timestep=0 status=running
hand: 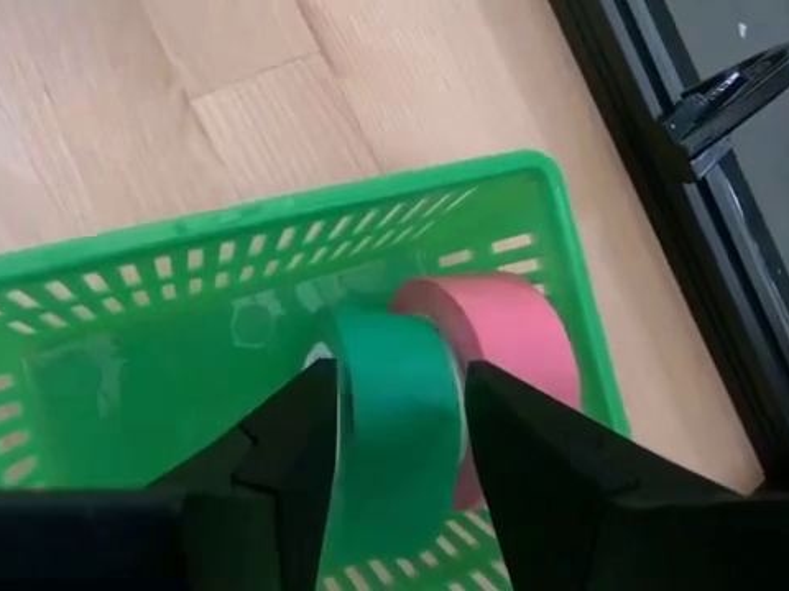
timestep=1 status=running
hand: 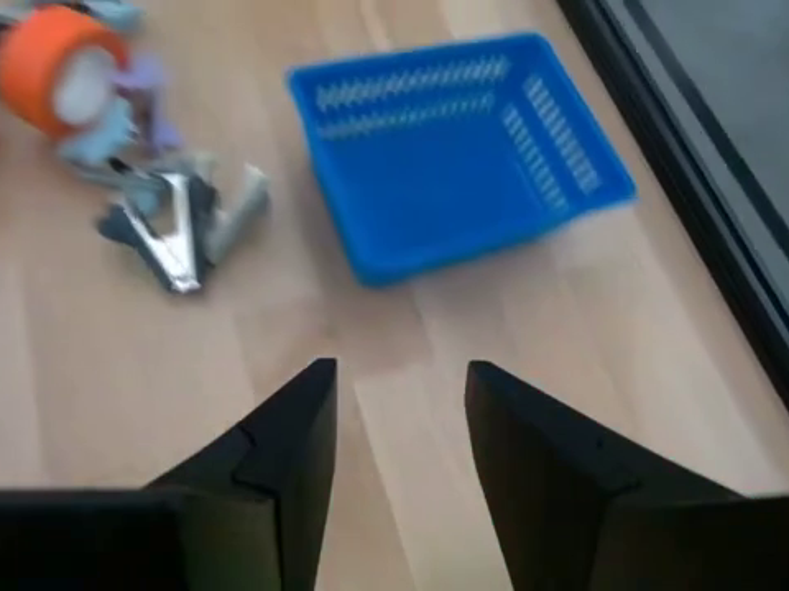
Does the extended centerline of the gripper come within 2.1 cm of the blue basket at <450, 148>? nope
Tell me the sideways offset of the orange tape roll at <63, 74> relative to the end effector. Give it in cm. 14.8 cm left
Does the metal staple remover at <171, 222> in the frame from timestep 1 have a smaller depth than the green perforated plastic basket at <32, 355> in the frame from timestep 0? nope
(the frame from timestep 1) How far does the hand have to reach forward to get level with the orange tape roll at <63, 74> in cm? roughly 17.0 cm
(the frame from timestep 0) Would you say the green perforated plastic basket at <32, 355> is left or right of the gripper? left
